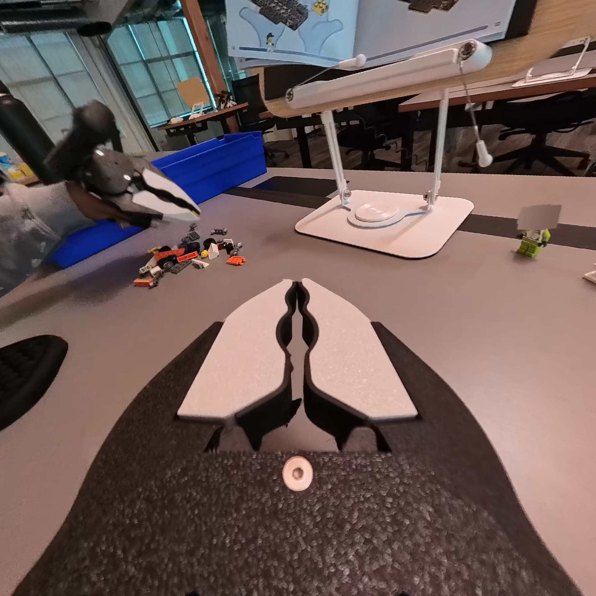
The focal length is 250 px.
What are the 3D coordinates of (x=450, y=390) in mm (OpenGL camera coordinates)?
(43, -26, -70)

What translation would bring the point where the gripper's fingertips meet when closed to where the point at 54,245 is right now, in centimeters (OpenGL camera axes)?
(-35.9, 6.9, -22.4)

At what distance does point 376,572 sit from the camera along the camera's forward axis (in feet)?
0.126

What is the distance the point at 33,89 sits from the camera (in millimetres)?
4938

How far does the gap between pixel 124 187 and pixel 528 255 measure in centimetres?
49.3

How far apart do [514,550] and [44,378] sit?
1.233ft

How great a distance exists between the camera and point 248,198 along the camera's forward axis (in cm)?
59.7

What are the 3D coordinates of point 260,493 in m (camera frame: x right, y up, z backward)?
(-0.007, -0.037, -0.047)

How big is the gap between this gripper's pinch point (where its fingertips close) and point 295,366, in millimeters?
100

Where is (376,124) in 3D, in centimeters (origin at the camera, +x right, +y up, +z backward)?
(49.7, 110.4, -159.2)

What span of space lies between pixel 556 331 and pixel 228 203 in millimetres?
609

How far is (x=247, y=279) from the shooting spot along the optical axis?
0.337m

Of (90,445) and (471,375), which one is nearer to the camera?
(471,375)

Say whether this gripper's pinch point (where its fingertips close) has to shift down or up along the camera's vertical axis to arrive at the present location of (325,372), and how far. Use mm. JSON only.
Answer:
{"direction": "down", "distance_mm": 31}

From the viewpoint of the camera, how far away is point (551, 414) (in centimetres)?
15.3

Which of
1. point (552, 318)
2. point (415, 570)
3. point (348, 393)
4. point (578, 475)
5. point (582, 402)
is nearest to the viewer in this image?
point (415, 570)

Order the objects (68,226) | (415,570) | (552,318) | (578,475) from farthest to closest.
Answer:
(68,226)
(552,318)
(578,475)
(415,570)

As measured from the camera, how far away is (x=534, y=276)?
0.236 metres

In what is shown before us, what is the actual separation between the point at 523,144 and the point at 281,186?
291.7 cm

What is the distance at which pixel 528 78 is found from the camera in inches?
42.90

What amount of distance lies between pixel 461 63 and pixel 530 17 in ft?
0.152

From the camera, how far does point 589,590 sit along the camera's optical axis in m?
0.105

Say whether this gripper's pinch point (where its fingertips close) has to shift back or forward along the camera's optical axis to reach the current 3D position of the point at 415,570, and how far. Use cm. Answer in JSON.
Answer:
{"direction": "back", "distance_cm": 10.6}

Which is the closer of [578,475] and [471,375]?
[578,475]

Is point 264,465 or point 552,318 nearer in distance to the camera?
point 264,465

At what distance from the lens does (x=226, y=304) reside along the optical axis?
30.6cm

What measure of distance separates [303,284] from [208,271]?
29.2cm
